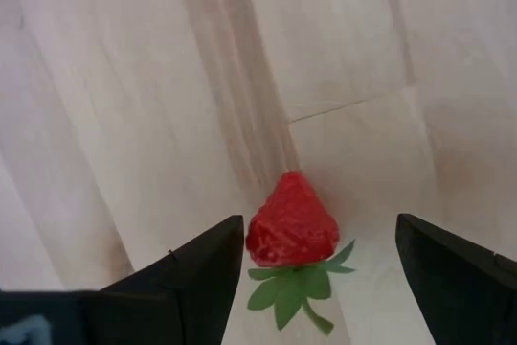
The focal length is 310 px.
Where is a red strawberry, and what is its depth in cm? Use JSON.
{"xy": [292, 232], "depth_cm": 9.9}
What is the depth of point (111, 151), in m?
0.134
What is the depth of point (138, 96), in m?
0.125
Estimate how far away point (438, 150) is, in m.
0.107
